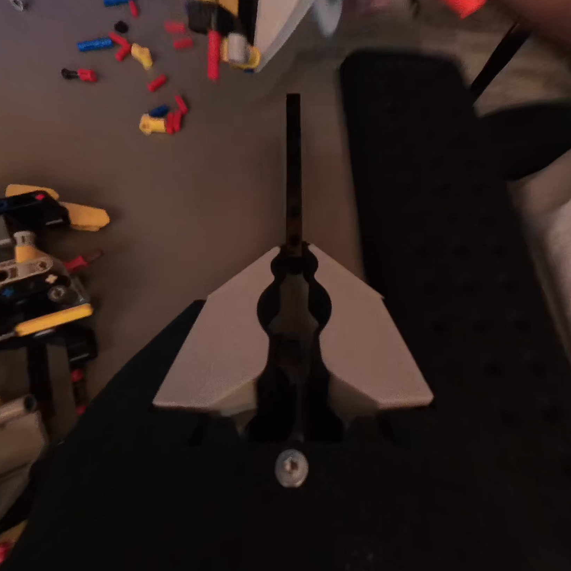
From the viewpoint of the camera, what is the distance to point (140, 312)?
0.505ft

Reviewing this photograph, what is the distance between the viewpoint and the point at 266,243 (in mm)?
172

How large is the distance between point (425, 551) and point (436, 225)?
0.511ft

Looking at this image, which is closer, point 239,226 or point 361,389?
point 361,389

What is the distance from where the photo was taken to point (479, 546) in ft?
0.138

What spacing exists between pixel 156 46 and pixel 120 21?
3.2cm

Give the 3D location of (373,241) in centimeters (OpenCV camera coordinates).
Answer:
(5.4, -2.7, 16.7)

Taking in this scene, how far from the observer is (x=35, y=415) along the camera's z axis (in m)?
0.119

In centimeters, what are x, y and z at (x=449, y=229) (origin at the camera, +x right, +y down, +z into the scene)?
(9.7, -3.4, 16.0)

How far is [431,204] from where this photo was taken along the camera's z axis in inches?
6.46

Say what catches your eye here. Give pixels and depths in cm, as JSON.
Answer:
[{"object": "long black beam", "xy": [293, 168], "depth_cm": 14.5}, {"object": "black perforated strip", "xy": [434, 226], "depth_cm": 16.0}]

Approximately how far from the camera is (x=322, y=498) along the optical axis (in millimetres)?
48

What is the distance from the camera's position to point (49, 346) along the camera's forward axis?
136 mm

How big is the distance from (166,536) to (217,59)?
0.470 feet

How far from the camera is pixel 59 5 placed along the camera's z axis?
21.8 cm

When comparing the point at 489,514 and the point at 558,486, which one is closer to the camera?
the point at 489,514

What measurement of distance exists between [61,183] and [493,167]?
0.273 metres

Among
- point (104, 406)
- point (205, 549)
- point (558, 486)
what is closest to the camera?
point (205, 549)
